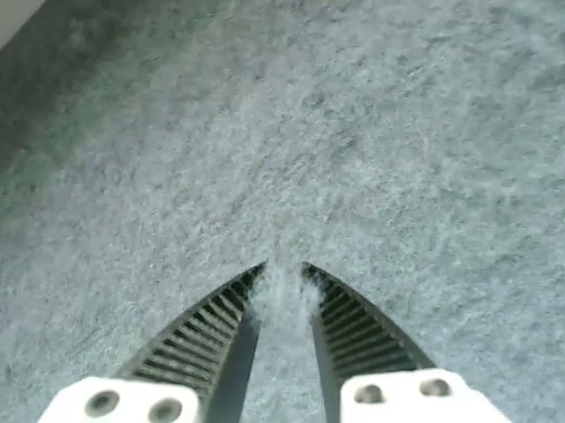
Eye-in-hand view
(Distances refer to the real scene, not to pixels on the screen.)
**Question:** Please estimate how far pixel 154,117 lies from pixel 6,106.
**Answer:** ~16.9 centimeters

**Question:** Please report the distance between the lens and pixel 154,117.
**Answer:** ~30.0 centimeters

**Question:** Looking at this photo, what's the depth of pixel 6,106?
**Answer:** ~36.3 centimeters

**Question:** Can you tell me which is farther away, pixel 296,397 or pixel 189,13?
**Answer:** Pixel 189,13

